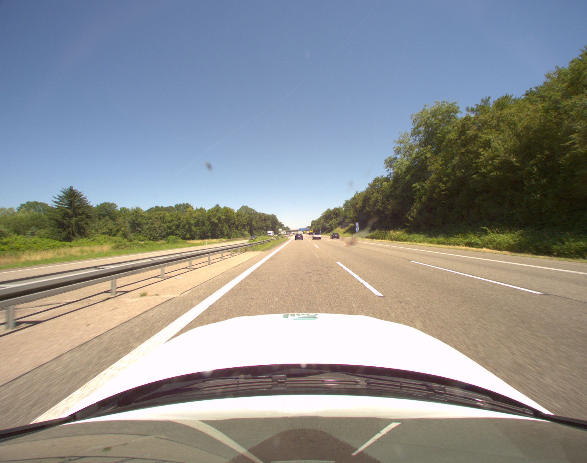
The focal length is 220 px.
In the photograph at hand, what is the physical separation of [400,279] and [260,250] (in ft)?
46.4

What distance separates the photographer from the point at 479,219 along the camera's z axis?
2273cm

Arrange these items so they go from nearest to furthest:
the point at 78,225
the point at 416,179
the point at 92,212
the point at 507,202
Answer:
the point at 507,202 → the point at 416,179 → the point at 78,225 → the point at 92,212

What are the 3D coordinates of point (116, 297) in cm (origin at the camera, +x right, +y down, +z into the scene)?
(-452, 166, 549)

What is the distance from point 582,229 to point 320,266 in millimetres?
16737

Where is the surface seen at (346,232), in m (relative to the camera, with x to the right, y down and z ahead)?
(17.43, 0.89, 78.29)

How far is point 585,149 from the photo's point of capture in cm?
1280

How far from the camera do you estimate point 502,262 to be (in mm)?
9901

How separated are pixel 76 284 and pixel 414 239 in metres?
30.9

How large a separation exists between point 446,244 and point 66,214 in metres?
81.1

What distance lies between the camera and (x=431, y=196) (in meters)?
30.8

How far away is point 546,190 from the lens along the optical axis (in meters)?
15.6

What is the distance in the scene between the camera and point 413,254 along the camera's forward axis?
1423cm

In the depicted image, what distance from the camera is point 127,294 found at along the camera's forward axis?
227 inches

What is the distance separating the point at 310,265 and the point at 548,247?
14935mm

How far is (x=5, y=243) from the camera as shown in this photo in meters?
38.9

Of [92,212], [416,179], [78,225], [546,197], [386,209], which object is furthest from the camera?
[92,212]

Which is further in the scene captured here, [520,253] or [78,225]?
[78,225]

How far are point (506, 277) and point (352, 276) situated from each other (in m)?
4.71

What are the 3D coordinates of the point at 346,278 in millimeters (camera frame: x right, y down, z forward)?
(1592, 1562, 7168)

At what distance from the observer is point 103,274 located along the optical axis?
5164 millimetres

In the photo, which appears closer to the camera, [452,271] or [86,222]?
[452,271]

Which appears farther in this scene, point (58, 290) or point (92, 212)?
point (92, 212)
